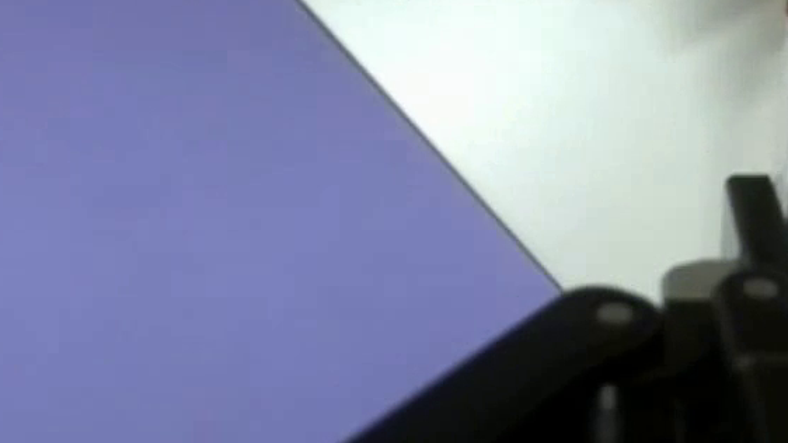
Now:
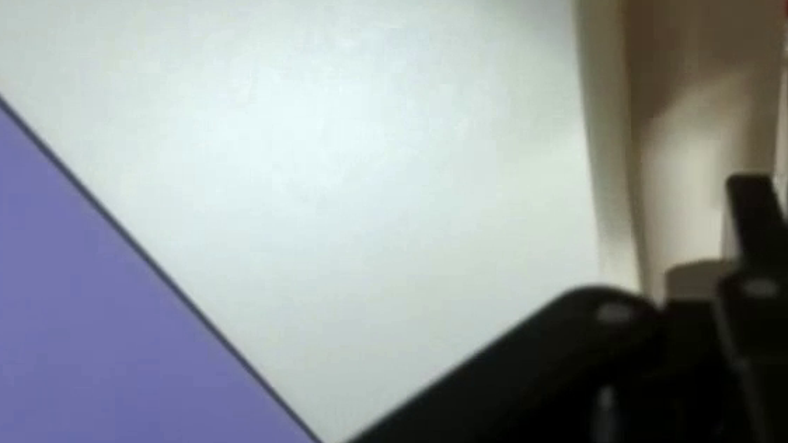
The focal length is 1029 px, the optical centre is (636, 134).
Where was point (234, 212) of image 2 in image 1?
[527, 128]
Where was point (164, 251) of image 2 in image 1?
[469, 166]
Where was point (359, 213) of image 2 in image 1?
[629, 120]
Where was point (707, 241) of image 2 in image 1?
out of view
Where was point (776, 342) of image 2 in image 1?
on the gripper
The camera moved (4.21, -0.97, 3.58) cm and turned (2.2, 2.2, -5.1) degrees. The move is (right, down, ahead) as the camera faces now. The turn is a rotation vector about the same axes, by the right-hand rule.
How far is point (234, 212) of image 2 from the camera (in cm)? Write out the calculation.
Same point in image 1: (527, 128)
Lens distortion: small
Without the rotation = (527, 128) rotated by (-2.2, -2.2, 5.1) degrees = (486, 156)
Shift in x = 486 - 234 = 252 px
Pixels from centre = 486 - 636 = -150 px
Depth = (focal length · move right - pixels from centre · move ahead) / shift = (1029 · 4.21 - (-150) · 3.58) / 252 = (4332.09 - (-537)) / 252 = 4869.09 / 252 = 19.3 cm
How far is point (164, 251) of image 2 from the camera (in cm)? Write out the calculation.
Same point in image 1: (469, 166)
Lens distortion: small
Without the rotation = (469, 166) rotated by (-2.2, -2.2, 5.1) degrees = (424, 189)
Shift in x = 424 - 164 = 260 px
Pixels from centre = 424 - 636 = -212 px
Depth = (focal length · move right - pixels from centre · move ahead) / shift = (1029 · 4.21 - (-212) · 3.58) / 260 = (4332.09 - (-758.96)) / 260 = 5091.05 / 260 = 19.6 cm
